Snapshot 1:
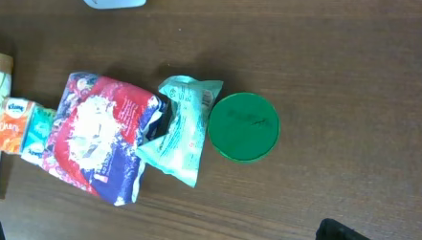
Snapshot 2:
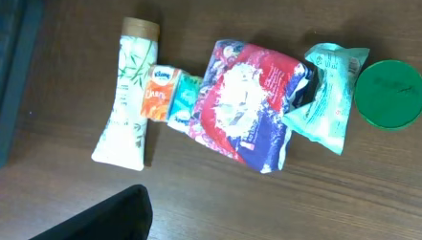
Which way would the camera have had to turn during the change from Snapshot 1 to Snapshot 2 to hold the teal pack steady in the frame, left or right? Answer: Right.
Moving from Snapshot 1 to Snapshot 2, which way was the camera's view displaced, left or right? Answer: Left.
